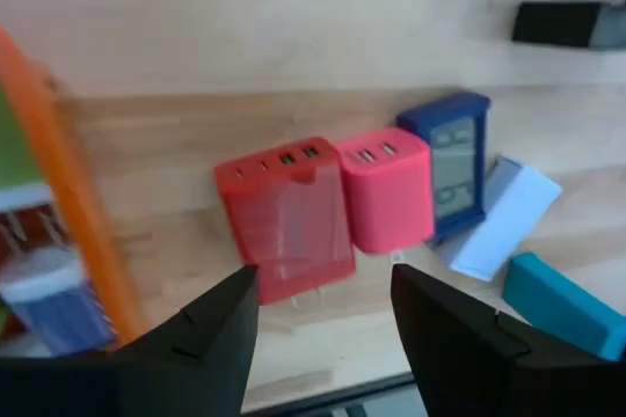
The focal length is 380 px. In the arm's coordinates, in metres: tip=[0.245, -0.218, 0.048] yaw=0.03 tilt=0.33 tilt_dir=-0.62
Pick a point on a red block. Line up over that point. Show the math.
Red block: at (285, 220)
Going straight down, the gripper lands at: (298, 218)
Error right in the image ~ -0.005 m
Error up in the image ~ 0.000 m
Image right, in the arm's axes = (cos(yaw), sin(yaw)) = (cos(0.03), sin(0.03)) = (1.000, 0.030)
Image up, in the arm's axes = (-sin(yaw), cos(yaw)) = (-0.030, 1.000)
Move = error right * image right + error up * image up = -0.005 * (1.000, 0.030) + 0.000 * (-0.030, 1.000) = (-0.005, 0.000) m
Goal = tip + move = (0.245, -0.218) + (-0.005, 0.000) = (0.240, -0.218) m
Distance to move = sqrt((-0.005)**2 + 0.000**2) = 0.005 m
Already lined up (within 0.02 m)? 0.005 < 0.02, so yes
